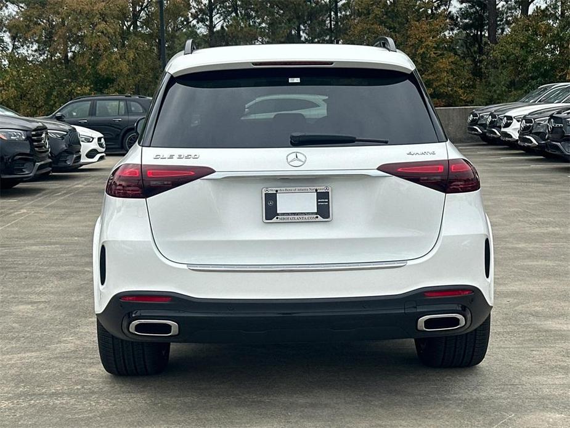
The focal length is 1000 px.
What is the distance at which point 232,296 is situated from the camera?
4.38 m

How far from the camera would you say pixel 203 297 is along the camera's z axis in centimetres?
440

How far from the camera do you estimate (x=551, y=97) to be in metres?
26.1

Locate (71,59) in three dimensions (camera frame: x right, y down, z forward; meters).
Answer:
(-11.99, -8.66, 55.84)

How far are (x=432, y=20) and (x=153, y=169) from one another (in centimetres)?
4878

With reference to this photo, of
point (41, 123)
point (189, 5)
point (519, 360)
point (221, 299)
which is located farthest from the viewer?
point (189, 5)

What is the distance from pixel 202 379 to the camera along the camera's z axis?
17.1ft

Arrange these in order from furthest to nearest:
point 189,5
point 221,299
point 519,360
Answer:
point 189,5
point 519,360
point 221,299

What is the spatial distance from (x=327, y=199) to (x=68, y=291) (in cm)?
381

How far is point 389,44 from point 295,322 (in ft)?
6.03

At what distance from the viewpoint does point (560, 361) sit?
5.49m

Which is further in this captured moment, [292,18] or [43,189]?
[292,18]

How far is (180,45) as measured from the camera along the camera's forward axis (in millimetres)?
72250

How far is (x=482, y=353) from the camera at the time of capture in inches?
206

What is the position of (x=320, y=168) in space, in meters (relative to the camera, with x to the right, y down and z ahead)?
(0.16, -0.20, 4.42)

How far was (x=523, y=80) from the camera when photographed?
39094mm

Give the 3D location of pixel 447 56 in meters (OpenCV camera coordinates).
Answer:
(8.34, -8.11, 51.25)

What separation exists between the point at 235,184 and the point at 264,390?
1.17m

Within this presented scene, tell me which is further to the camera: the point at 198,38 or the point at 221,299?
the point at 198,38

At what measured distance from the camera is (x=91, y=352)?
19.0ft

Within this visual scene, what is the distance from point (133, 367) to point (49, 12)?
5176 cm

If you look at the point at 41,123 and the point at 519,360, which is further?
the point at 41,123

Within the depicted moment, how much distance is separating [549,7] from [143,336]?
4244 centimetres
